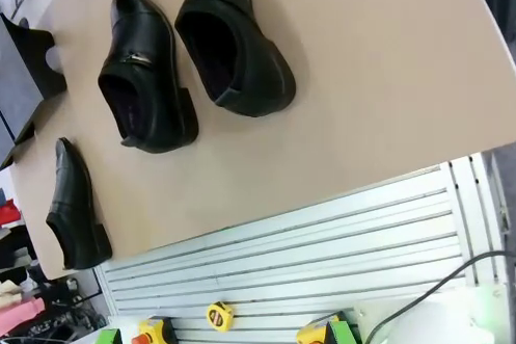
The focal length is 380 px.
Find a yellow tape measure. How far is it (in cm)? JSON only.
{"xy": [219, 314], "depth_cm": 77.0}
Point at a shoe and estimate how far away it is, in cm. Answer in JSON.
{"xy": [246, 77], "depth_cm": 33.0}
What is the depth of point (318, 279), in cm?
60.2
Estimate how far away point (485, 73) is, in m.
0.26
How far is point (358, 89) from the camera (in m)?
0.35
